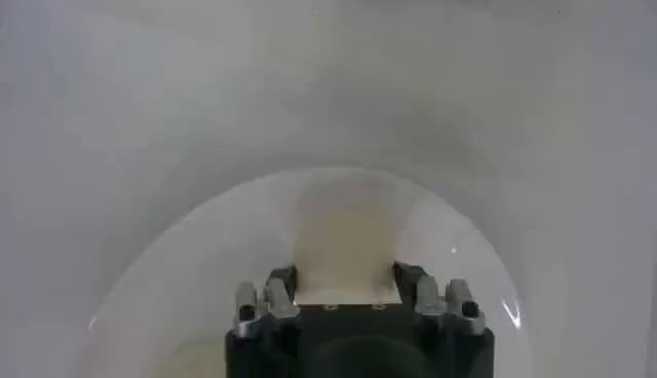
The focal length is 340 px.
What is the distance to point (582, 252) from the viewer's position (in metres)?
0.291

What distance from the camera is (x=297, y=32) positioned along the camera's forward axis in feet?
0.796

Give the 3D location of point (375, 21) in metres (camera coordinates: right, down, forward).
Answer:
(0.032, -0.132, 0.256)

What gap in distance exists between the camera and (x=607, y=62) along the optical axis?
300 mm

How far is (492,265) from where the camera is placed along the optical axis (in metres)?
0.257

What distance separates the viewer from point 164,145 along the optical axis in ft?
0.722

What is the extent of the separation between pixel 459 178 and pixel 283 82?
152 mm

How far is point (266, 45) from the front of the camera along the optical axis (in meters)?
0.237

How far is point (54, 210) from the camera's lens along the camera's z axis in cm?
20.4

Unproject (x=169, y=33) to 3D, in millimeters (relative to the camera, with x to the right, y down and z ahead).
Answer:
(-107, -107, 222)

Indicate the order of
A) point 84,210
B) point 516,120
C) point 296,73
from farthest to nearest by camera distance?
point 516,120 > point 296,73 > point 84,210

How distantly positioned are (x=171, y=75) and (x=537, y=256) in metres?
0.311

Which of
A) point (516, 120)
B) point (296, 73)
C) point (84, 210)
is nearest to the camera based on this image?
point (84, 210)

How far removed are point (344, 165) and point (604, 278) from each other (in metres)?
0.253

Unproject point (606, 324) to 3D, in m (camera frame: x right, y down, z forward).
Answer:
(0.239, 0.112, 0.294)

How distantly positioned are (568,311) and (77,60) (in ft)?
1.348

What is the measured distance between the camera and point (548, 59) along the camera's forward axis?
28.8 centimetres

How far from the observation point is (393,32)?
0.849 ft

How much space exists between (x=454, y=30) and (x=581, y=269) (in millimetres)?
229

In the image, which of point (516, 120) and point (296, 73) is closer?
point (296, 73)

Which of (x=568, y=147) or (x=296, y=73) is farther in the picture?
(x=568, y=147)

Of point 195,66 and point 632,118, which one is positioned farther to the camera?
point 632,118

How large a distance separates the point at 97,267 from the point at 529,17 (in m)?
0.376
